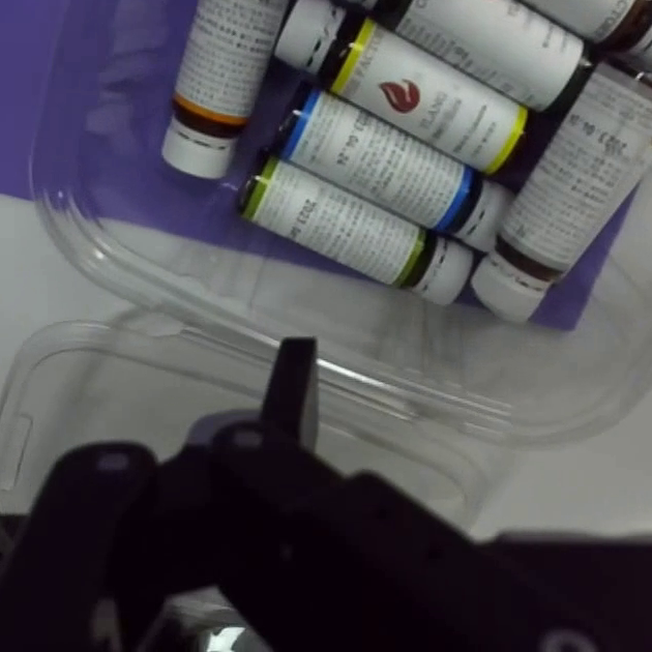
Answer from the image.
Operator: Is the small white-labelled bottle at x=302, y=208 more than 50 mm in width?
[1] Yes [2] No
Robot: 2
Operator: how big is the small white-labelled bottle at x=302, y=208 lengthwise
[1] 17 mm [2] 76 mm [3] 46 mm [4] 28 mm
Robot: 2
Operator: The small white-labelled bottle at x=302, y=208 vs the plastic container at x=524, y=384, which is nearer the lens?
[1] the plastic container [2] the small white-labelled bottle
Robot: 2
